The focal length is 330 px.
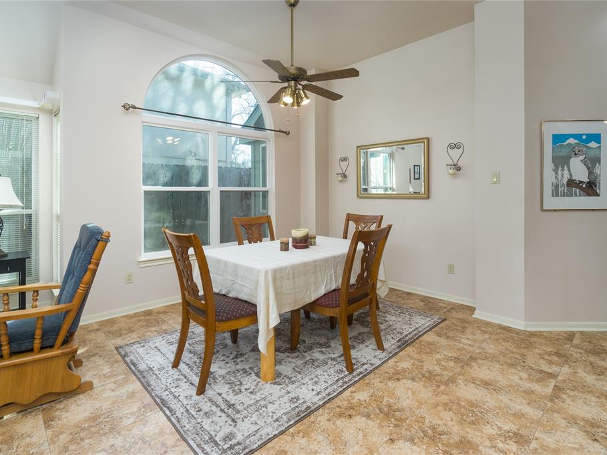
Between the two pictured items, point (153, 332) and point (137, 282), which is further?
point (137, 282)

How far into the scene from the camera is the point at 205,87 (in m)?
4.11

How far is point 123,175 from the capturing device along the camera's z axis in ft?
11.3

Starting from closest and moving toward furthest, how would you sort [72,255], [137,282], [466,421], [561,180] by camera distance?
[466,421]
[72,255]
[561,180]
[137,282]

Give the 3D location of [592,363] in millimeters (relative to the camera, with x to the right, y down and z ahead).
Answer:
(2068, 976, 2310)

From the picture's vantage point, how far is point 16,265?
300cm

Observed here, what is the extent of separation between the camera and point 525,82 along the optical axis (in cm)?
287

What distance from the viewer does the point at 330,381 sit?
213 centimetres

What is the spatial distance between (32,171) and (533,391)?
4813mm

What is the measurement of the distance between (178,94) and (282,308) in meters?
3.00

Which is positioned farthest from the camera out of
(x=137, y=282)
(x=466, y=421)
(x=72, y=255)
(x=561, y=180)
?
(x=137, y=282)

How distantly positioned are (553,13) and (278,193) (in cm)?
349

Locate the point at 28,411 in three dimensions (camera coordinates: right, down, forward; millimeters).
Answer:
(-1550, 1041, 1887)

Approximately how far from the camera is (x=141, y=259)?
3.58 meters

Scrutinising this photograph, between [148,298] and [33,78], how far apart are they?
8.37ft

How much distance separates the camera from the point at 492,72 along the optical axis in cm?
305

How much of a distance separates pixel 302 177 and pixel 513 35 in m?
3.00

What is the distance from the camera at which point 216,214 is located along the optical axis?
13.8ft

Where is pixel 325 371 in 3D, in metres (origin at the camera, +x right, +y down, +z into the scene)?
(0.15, 0.99, 2.25)

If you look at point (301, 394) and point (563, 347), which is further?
point (563, 347)

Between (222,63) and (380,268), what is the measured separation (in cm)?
329

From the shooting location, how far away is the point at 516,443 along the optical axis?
1593mm
